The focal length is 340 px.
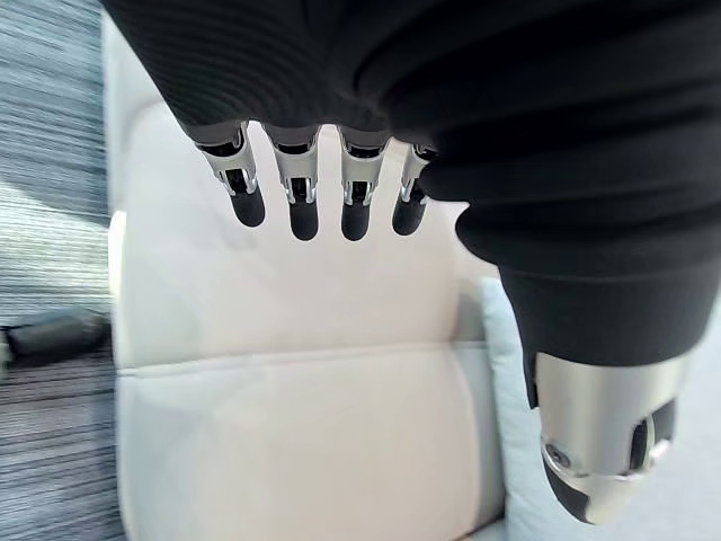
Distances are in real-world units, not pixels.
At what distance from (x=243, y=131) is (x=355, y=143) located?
0.035 metres

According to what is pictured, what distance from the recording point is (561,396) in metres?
0.066

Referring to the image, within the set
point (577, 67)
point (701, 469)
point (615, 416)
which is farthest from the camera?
point (701, 469)

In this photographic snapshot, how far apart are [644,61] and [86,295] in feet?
0.659

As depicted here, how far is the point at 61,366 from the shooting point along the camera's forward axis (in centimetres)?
14.6

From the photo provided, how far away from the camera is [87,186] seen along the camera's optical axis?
0.528ft

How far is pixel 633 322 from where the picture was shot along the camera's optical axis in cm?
5.2

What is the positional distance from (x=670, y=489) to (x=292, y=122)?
1.377 feet

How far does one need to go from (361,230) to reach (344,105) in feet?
0.356

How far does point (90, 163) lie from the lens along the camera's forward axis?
6.39 inches

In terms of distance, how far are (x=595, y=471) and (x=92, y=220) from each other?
0.683 feet

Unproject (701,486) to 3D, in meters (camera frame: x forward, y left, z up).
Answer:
(0.290, -0.286, -0.177)

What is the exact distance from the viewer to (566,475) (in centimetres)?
7.2

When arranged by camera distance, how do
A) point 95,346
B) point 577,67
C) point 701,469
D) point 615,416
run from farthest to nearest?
point 701,469 > point 95,346 > point 615,416 > point 577,67

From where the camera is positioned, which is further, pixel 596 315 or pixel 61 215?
pixel 61 215

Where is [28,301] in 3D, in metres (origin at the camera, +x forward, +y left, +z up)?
(0.146, 0.147, -0.009)

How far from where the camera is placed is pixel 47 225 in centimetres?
15.3

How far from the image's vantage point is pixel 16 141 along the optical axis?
14.8 centimetres

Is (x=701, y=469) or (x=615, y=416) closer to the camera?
(x=615, y=416)

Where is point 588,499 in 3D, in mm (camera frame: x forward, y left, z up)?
(71, -46, -46)

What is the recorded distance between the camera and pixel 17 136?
0.488 ft

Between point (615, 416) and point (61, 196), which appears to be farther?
point (61, 196)

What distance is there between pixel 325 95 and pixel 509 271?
5.0 cm
